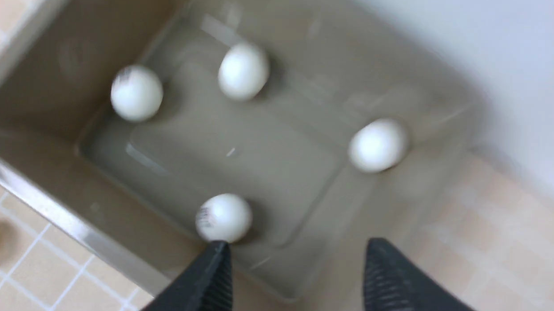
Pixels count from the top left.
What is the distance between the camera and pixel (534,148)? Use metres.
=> Approx. 0.313 metres
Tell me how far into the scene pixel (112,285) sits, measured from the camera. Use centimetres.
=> Approx. 34.9 centimetres
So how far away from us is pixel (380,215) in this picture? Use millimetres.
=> Approx. 301 millimetres
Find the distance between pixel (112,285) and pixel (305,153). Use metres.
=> Approx. 0.205 metres
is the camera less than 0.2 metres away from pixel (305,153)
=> Nope
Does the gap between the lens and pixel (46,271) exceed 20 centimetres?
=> Yep
